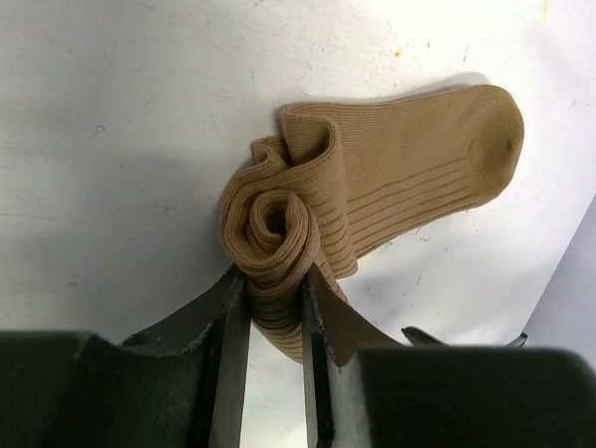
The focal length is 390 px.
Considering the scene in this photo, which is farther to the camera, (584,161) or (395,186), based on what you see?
(584,161)

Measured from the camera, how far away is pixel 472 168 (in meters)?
0.230

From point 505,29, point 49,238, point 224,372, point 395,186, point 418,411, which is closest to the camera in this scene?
point 418,411

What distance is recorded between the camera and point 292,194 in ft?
0.457

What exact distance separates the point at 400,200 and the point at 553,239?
430mm

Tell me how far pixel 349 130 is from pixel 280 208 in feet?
0.157

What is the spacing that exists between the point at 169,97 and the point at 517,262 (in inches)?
17.72

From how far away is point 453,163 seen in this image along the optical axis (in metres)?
0.219

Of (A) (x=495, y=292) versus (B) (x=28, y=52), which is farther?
(A) (x=495, y=292)

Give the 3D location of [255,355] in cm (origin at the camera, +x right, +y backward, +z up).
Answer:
(-2.1, -19.5, -6.6)

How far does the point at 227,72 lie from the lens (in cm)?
12.2

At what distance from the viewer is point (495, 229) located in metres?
0.350

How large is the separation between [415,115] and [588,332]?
632 mm

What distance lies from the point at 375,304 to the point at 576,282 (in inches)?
21.32

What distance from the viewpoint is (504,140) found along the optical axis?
227 mm

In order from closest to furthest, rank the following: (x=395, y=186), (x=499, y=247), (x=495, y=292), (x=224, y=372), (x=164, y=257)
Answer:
(x=224, y=372)
(x=164, y=257)
(x=395, y=186)
(x=499, y=247)
(x=495, y=292)

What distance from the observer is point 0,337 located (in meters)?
0.035

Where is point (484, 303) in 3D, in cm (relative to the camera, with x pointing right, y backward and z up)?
(20.6, -43.1, -8.8)

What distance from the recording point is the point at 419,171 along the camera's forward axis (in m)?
0.204

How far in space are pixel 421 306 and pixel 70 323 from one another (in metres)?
0.256

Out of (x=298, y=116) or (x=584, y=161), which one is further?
(x=584, y=161)

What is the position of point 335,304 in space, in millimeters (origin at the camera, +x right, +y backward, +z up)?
(9, -98, -20)

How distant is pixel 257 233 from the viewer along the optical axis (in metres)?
0.136
